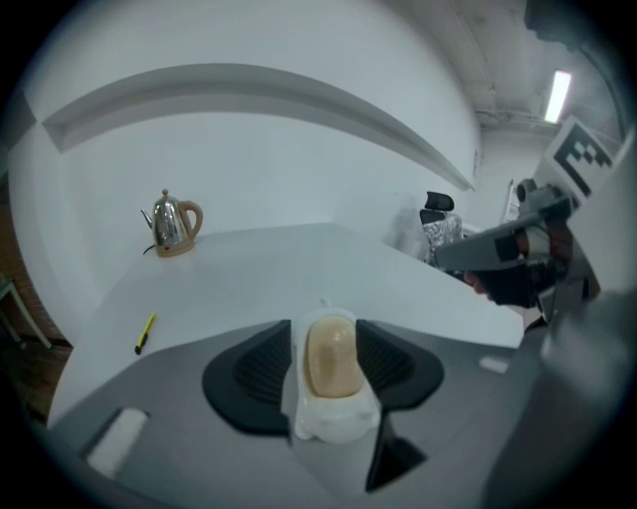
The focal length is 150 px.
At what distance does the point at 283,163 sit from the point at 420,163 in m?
1.286

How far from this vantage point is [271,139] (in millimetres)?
578

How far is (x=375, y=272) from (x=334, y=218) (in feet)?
1.963

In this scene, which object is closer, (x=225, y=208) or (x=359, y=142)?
(x=225, y=208)

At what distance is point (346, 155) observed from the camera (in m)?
0.787

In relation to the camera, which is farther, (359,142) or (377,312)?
(359,142)

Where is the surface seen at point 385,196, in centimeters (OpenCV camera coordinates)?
(51.0, -42.4, 107.6)

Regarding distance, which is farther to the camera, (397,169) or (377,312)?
(397,169)

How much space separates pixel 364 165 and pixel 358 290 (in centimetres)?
86.6

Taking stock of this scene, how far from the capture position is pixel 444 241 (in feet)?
3.199

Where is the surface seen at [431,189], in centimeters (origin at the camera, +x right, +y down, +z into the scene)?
(125.9, -69.5, 140.1)

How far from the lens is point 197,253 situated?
43.9 cm

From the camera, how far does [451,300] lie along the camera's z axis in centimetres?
29.3

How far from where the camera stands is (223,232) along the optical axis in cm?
64.9

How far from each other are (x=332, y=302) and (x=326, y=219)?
68.5 centimetres

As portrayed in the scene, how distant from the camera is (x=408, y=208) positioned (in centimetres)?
129.3

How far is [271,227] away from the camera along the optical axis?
2.487ft
